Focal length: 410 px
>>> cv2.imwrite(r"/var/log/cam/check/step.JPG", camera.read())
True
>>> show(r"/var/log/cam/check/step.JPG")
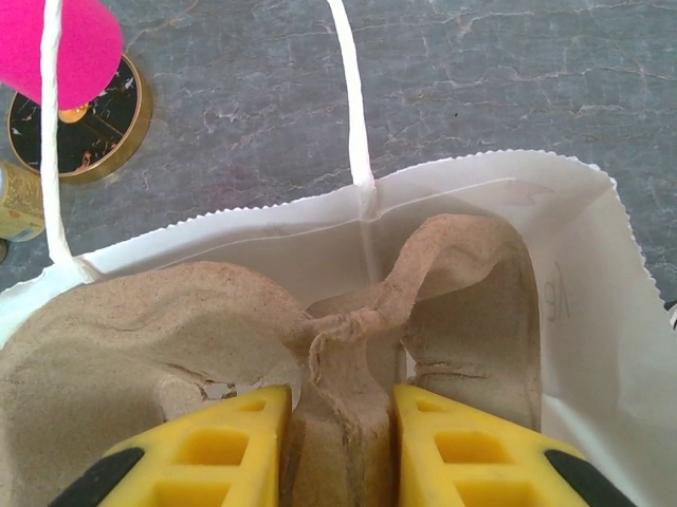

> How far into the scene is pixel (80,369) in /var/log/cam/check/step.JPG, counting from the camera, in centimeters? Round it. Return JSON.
{"answer_cm": 11}
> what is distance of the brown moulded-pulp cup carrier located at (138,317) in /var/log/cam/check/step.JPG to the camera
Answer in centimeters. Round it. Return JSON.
{"answer_cm": 10}
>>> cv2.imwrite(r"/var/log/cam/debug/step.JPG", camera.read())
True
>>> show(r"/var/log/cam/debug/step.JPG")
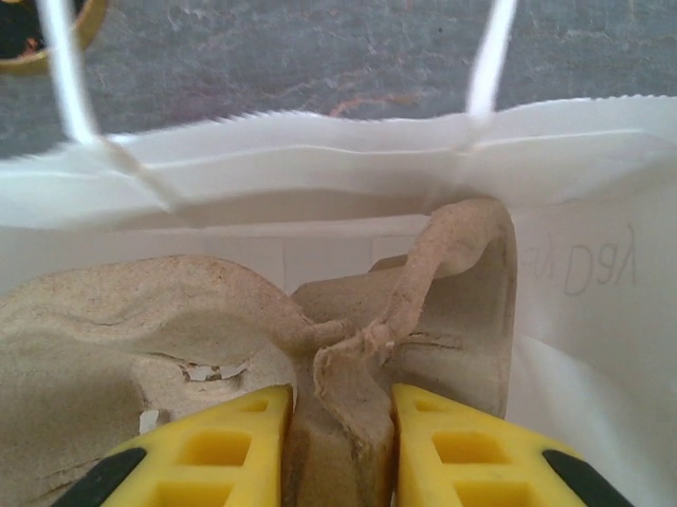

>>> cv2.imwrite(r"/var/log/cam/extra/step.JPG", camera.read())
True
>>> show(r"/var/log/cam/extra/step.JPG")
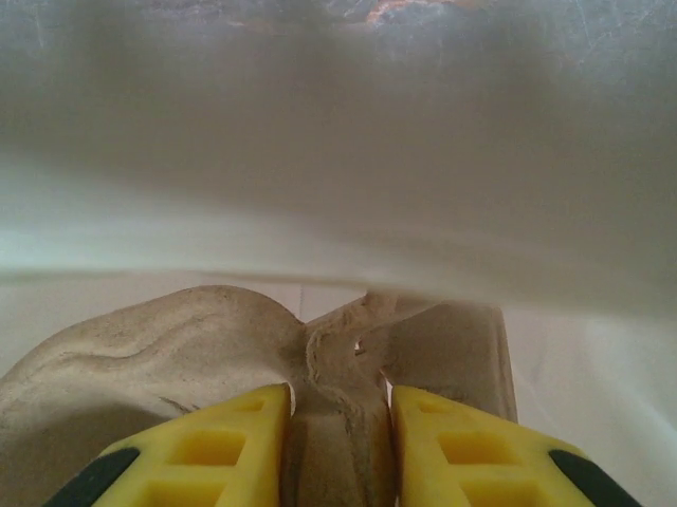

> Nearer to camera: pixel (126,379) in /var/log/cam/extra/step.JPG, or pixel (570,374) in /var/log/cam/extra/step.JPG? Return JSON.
{"answer": "pixel (126,379) in /var/log/cam/extra/step.JPG"}
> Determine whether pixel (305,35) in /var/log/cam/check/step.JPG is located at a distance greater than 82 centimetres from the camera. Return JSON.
{"answer": false}
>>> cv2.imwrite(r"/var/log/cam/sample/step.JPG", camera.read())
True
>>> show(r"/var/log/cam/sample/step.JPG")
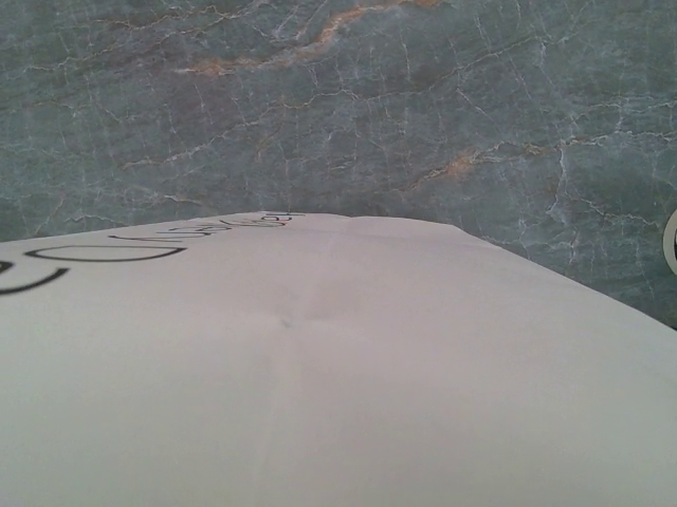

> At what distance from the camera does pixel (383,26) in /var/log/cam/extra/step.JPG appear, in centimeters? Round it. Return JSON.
{"answer_cm": 27}
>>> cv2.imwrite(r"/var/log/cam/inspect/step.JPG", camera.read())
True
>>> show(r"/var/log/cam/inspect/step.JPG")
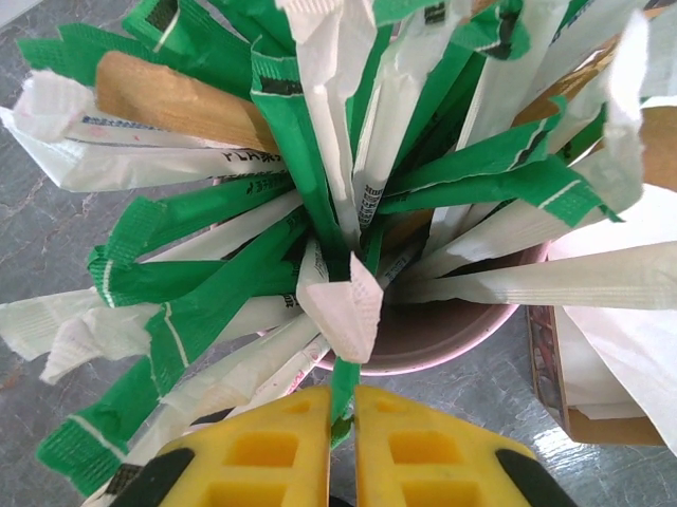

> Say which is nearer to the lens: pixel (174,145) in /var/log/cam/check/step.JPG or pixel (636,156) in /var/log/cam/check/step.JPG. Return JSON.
{"answer": "pixel (636,156) in /var/log/cam/check/step.JPG"}
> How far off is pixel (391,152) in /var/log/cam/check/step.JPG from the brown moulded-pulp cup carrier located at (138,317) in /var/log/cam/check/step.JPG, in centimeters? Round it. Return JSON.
{"answer_cm": 32}
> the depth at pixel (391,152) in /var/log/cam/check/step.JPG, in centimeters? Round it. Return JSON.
{"answer_cm": 39}
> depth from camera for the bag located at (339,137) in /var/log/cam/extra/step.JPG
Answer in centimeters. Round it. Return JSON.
{"answer_cm": 28}
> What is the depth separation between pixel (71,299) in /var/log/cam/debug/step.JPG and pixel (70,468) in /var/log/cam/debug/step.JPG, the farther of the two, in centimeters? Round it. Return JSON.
{"answer_cm": 2}
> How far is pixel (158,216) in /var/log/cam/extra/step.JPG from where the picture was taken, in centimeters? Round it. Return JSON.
{"answer_cm": 29}
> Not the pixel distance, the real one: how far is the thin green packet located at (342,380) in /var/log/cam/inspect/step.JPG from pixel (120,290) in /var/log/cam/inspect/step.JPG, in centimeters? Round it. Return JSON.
{"answer_cm": 5}
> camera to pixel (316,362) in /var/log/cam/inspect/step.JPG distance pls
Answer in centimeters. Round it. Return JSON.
{"answer_cm": 12}
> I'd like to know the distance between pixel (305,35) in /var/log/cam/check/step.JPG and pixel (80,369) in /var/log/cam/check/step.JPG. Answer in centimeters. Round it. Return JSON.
{"answer_cm": 41}
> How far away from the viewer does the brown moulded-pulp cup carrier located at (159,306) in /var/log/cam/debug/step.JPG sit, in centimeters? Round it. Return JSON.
{"answer_cm": 10}
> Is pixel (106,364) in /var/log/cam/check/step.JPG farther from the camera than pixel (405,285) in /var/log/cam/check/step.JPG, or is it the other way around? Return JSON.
{"answer": "pixel (106,364) in /var/log/cam/check/step.JPG"}
